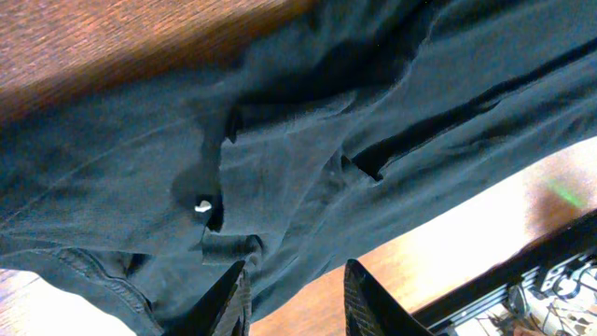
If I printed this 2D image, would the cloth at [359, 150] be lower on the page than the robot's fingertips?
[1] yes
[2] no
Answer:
[2]
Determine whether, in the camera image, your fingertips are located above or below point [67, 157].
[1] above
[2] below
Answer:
[2]
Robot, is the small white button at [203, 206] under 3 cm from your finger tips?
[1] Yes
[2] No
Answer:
[2]
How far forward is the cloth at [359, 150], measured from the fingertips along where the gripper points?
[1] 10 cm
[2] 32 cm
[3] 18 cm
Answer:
[1]
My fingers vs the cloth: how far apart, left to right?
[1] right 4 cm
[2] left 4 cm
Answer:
[1]
